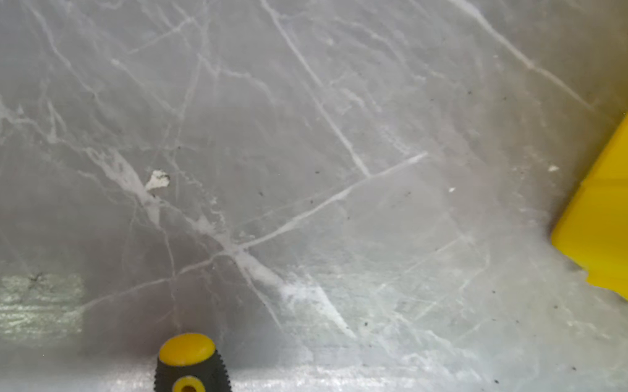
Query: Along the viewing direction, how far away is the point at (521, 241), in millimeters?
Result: around 168 mm
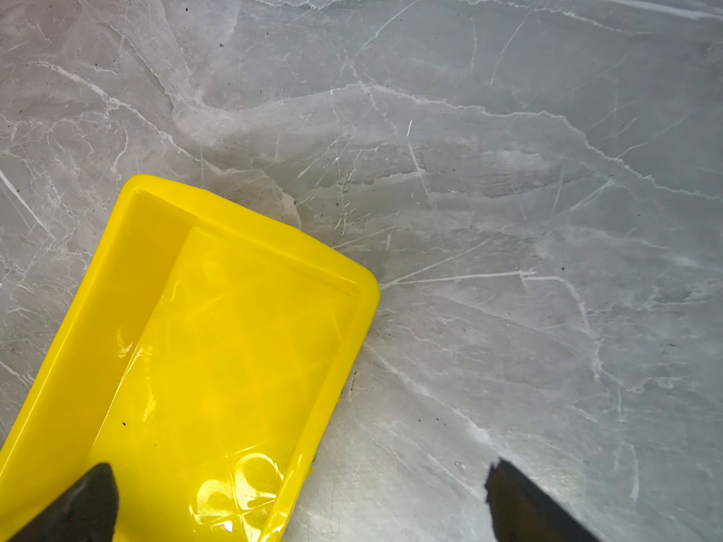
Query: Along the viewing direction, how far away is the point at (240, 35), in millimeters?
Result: around 327 mm
